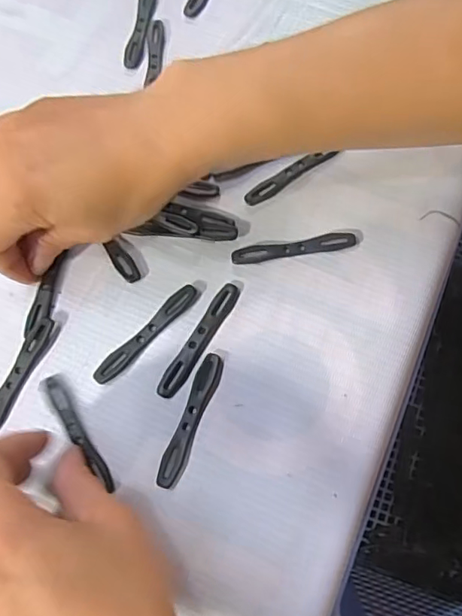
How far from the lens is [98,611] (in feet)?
0.587

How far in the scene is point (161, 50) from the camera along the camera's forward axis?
1.140 ft

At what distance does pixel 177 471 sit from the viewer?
260mm

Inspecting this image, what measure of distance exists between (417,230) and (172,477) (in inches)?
7.29

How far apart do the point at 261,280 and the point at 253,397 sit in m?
0.065

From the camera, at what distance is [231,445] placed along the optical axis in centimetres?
26.0

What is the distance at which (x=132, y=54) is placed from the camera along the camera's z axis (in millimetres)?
349

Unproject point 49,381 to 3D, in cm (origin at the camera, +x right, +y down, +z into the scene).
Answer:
(-9.2, 3.9, 28.7)

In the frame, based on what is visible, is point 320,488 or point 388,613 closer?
point 320,488

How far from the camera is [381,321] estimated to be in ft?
0.869

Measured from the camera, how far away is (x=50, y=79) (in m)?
0.352

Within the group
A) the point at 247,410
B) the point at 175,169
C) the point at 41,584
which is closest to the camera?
the point at 41,584

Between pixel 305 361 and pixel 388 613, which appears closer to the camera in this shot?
pixel 305 361

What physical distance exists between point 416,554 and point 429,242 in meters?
0.236

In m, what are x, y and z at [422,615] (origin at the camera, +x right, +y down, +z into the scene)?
(0.125, 0.201, 0.313)

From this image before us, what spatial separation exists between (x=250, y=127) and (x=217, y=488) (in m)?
0.171

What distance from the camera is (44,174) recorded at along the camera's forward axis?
0.236 meters

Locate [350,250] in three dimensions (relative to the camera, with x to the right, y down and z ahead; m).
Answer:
(0.068, -0.032, 0.282)

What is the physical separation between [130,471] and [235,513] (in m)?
0.057

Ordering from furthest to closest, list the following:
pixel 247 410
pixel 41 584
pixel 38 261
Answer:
pixel 38 261
pixel 247 410
pixel 41 584

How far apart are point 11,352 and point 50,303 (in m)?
0.032

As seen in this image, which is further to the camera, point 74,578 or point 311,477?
point 311,477

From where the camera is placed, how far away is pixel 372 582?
336 millimetres
